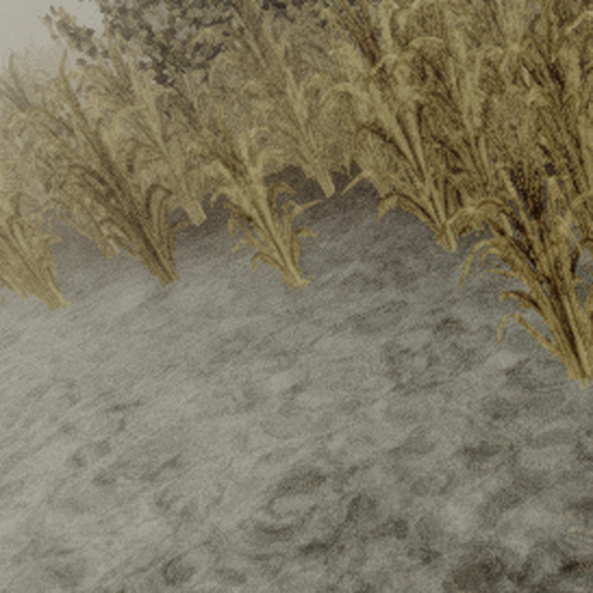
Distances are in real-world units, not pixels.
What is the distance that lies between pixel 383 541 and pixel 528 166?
5.29 feet

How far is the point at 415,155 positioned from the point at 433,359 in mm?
1372

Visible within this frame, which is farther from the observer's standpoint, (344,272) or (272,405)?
(344,272)

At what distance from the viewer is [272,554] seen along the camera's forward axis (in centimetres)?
317

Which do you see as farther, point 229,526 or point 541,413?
point 229,526

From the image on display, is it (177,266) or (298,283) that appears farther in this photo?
(177,266)

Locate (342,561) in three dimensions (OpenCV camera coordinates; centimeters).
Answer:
(21, 104, 295)

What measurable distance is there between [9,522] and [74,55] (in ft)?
74.4

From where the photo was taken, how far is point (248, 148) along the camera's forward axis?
4827mm

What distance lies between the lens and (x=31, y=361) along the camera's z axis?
6.13m

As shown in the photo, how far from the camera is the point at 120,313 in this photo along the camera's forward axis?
6.19 meters

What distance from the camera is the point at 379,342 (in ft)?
13.5

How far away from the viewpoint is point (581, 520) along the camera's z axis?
2.52 metres

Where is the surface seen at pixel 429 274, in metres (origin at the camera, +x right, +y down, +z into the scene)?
(0.88, -0.15, 4.47)

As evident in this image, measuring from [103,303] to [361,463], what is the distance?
3.82 m

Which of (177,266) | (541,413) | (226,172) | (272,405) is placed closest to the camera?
(541,413)

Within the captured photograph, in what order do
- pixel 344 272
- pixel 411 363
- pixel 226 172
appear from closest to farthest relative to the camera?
1. pixel 411 363
2. pixel 226 172
3. pixel 344 272

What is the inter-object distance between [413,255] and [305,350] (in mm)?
1036

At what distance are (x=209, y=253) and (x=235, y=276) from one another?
2.58 feet

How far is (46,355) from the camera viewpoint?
6.11m

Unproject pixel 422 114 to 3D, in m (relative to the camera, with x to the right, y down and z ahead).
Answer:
(0.76, -1.10, 4.03)

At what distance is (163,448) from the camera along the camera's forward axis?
13.9ft

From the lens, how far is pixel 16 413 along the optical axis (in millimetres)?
5454
